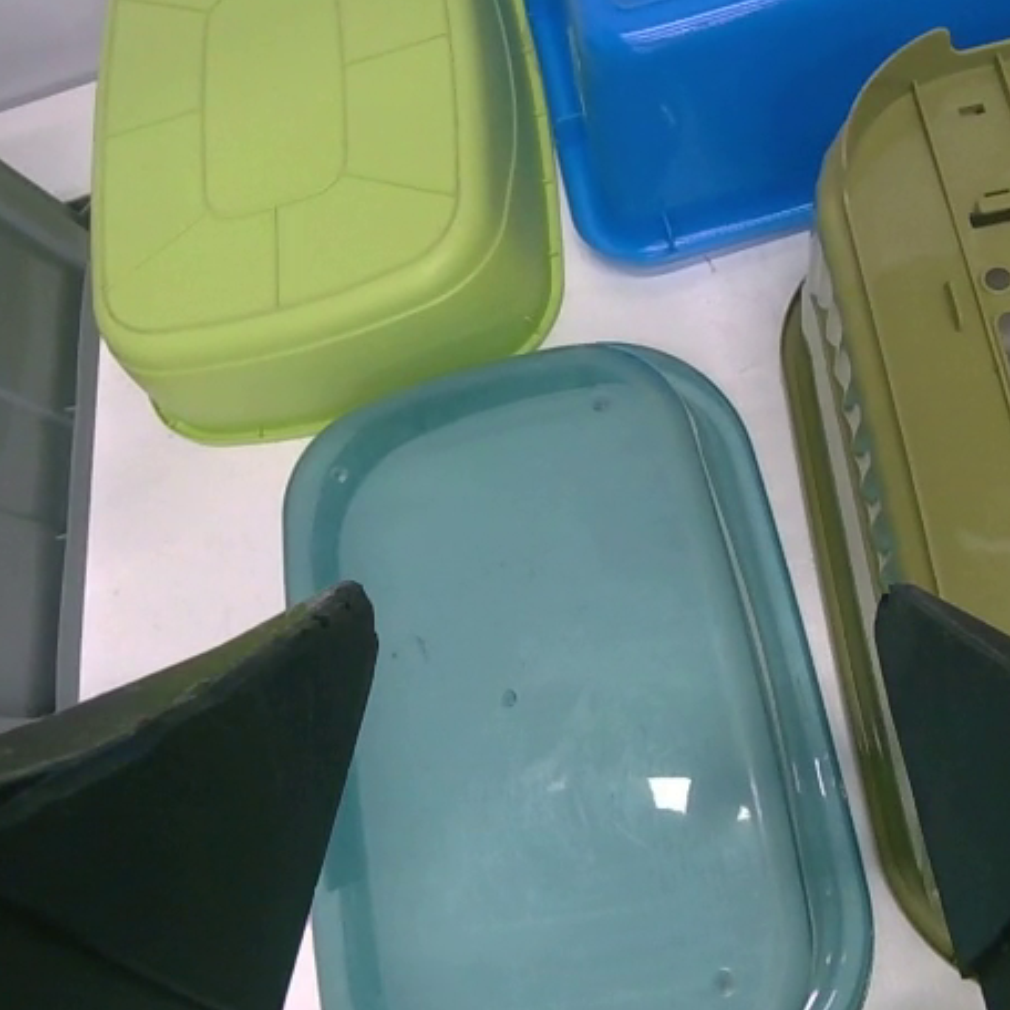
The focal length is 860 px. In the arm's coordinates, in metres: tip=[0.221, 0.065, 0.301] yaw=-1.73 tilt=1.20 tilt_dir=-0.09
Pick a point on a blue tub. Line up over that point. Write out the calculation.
Blue tub: pixel (703, 85)
Where the gripper would land: (744, 716)
Gap right in the picture ≈ 0.000 m
Gap up in the picture ≈ 0.278 m
Picture right, in the arm's axes = (cos(yaw), sin(yaw)) = (cos(-1.73), sin(-1.73)) = (-0.159, -0.987)
Picture up, in the arm's axes = (-sin(yaw), cos(yaw)) = (0.987, -0.159)
Move = gap right × picture right + gap up × picture up = 0.000 × (-0.159, -0.987) + 0.278 × (0.987, -0.159) = (0.274, -0.044) m
Target = tip + move = (0.221, 0.065) + (0.274, -0.044) = (0.495, 0.021) m
Length of the move = √(0.274² + (-0.044)²) = 0.278 m
Lined up before the move (within 0.02 m)? 0.278 ≥ 0.02, so no
